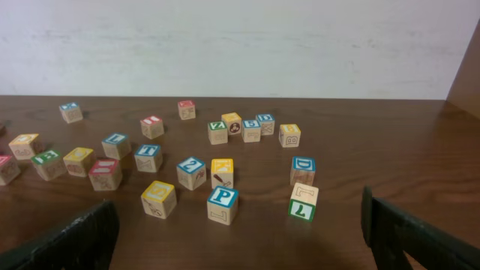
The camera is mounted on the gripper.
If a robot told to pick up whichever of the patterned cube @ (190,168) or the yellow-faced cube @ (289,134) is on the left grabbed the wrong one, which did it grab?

the yellow-faced cube

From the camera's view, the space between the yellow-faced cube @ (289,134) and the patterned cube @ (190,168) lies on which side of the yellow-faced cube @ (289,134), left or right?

left

